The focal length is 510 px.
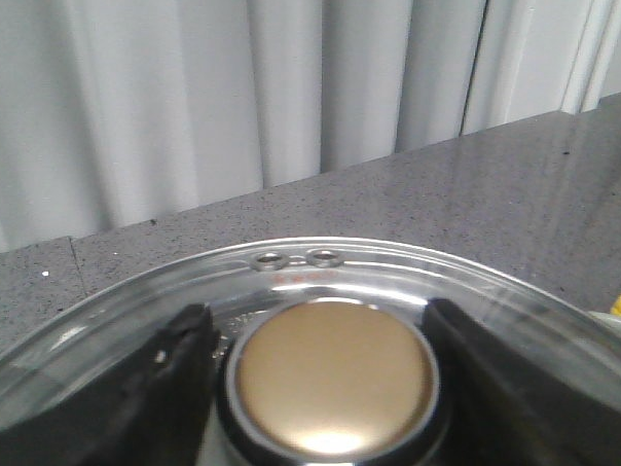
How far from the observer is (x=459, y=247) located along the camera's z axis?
0.464 metres

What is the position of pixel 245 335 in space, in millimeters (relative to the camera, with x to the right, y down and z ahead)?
(-13, 20, 102)

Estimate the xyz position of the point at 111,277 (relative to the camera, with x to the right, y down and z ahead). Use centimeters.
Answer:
(-16.4, 3.6, 42.2)

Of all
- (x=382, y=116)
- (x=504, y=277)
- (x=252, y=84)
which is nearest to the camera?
(x=504, y=277)

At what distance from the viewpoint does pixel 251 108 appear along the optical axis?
0.497 m

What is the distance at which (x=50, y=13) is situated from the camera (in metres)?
0.397

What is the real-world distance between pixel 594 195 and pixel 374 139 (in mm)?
249

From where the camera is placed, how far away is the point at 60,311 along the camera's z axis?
15.35 inches

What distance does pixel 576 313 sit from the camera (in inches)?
7.67

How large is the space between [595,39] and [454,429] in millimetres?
762

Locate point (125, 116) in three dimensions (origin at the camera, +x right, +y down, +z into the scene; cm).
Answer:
(-16.2, -10.2, 44.7)

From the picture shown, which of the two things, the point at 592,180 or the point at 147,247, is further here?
the point at 592,180

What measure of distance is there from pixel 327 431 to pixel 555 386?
3.6 centimetres

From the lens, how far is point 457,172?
0.585 m

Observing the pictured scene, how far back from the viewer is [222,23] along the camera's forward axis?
1.421ft

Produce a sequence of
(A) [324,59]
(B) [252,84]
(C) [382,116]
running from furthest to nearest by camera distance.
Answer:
1. (C) [382,116]
2. (A) [324,59]
3. (B) [252,84]

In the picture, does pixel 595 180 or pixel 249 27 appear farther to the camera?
pixel 595 180

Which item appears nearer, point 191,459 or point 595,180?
point 191,459

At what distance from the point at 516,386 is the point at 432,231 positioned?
1.368ft

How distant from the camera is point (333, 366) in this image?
0.093 metres

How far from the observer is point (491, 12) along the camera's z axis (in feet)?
1.995

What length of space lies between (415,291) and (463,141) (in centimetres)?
48.4

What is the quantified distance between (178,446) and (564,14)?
0.741 m
